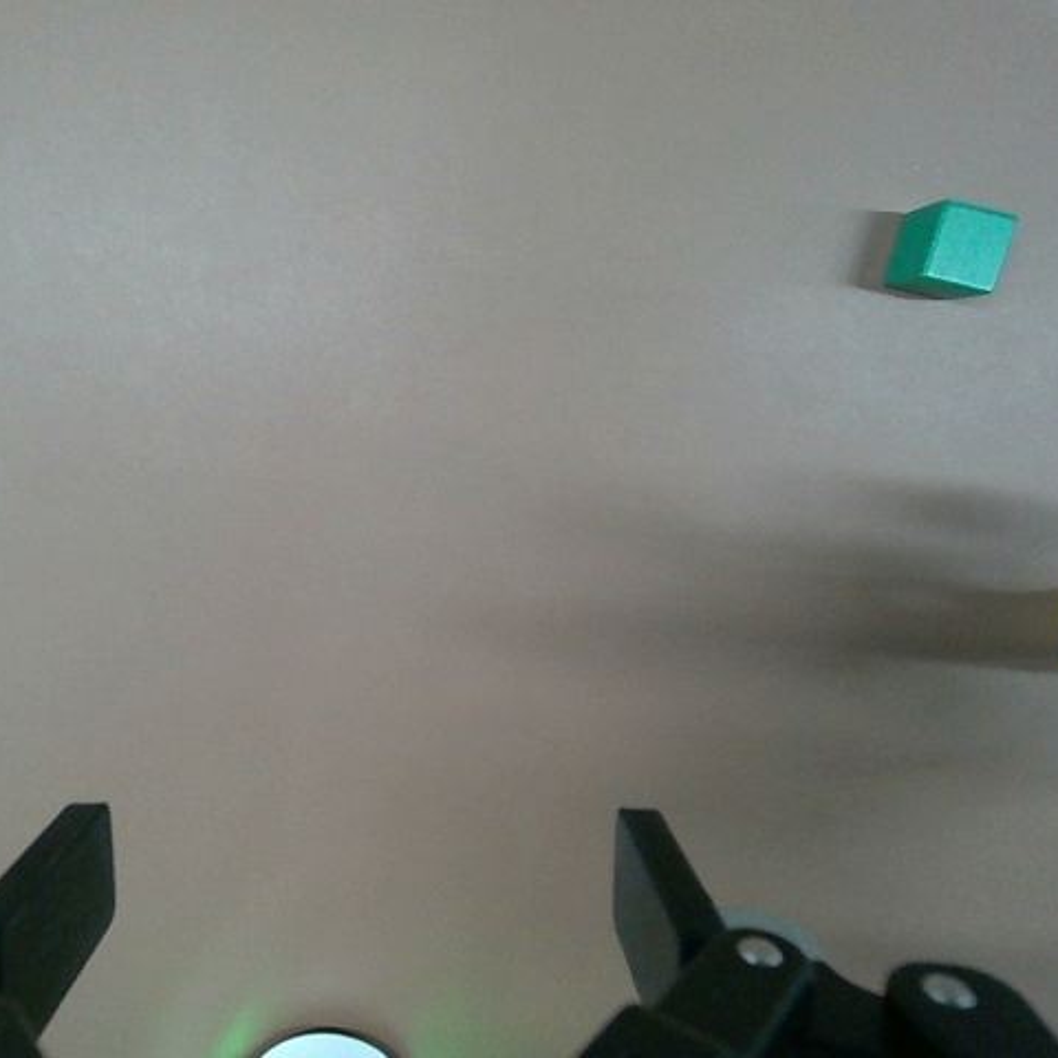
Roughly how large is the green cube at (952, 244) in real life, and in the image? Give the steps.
Physical span ~ 5.9 cm
Edge pixels: (939, 296), (963, 202)
Span in the image = sqrt((963 - 939)**2 + (296 - 202)**2) = 97 px
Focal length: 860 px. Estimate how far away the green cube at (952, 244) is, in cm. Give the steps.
Distance from the camera = focal length * physical span / span in the image = 860 * 5.9 / 97 = 52.3 cm
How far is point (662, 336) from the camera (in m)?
0.604
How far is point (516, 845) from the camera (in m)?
0.682
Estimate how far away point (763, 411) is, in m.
0.612
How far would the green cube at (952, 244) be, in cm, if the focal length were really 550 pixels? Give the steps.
Distance from the camera = focal length * physical span / span in the image = 550 * 5.9 / 97 = 33.5 cm
